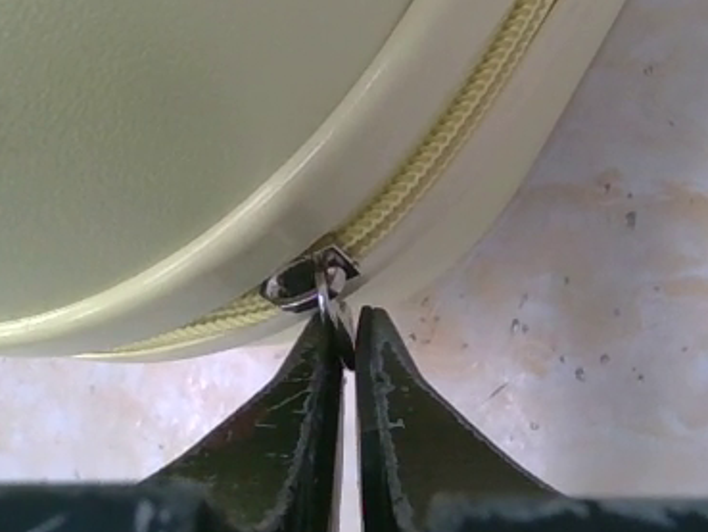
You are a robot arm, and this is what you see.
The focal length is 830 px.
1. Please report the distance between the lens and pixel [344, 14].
102 millimetres.
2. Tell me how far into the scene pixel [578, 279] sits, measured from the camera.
221 millimetres.
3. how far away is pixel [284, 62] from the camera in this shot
104 millimetres.
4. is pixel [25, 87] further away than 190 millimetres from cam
No.
